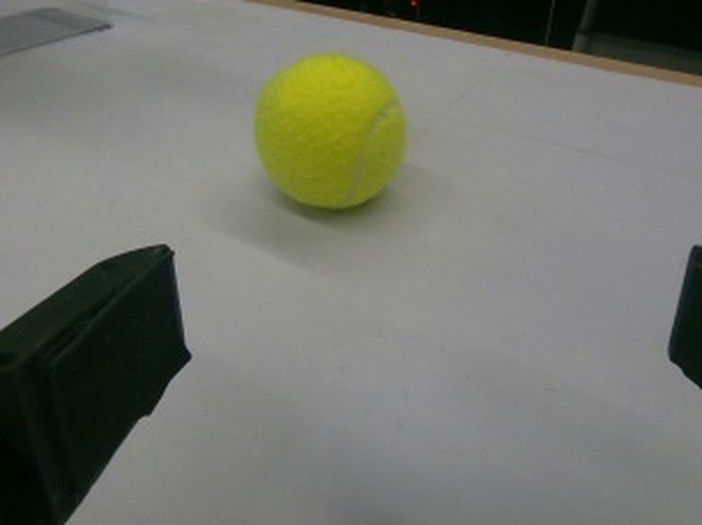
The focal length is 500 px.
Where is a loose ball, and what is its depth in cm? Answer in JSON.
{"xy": [330, 130], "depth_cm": 19.2}
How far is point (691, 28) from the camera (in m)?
1.268
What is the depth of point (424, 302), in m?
0.191
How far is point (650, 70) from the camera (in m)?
0.423
